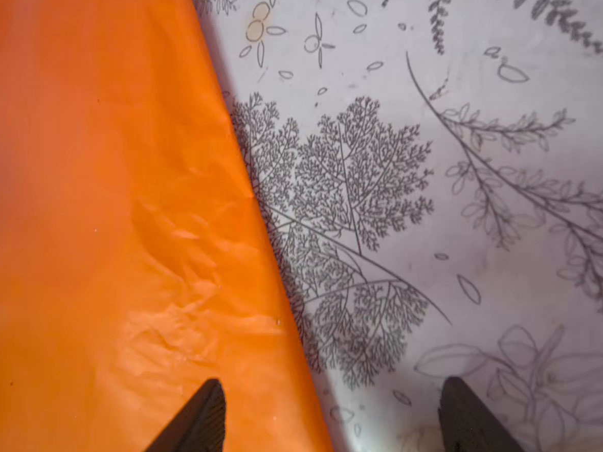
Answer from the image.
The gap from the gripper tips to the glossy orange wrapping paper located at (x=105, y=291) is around 131 mm.
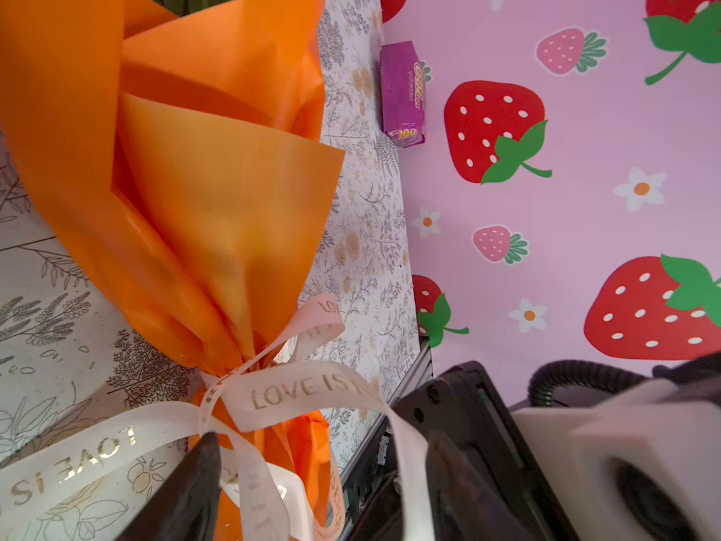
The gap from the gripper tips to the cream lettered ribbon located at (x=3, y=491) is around 160 mm.
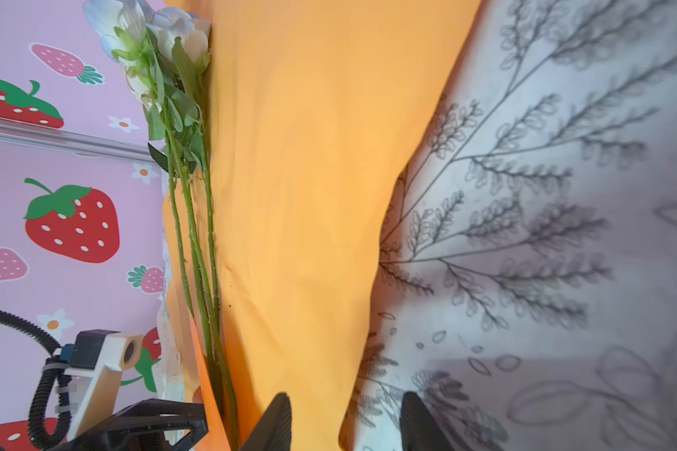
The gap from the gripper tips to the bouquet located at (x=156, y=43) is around 349 mm.
